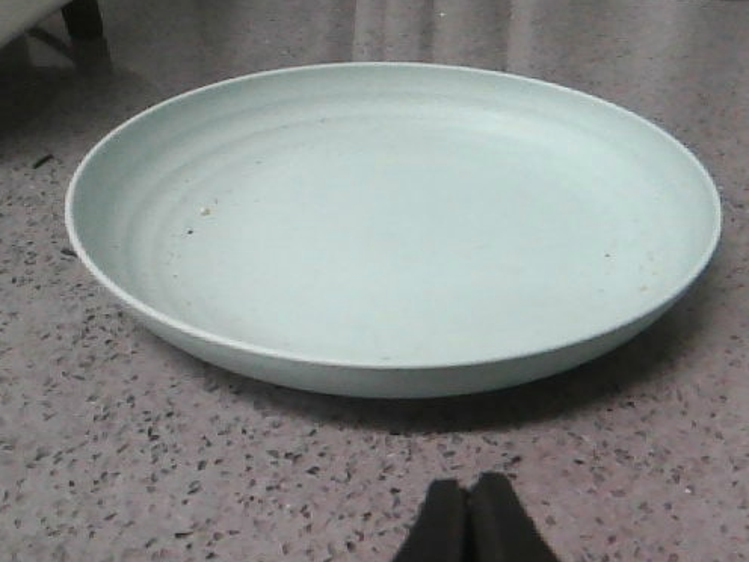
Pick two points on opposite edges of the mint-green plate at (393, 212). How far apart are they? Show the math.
True size ≈ 18.4 cm
Edges: (67, 230), (721, 230)
Size in the image = 721 - 67 = 654 px
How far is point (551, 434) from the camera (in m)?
0.190
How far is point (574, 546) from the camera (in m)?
0.164
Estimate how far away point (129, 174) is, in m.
0.252
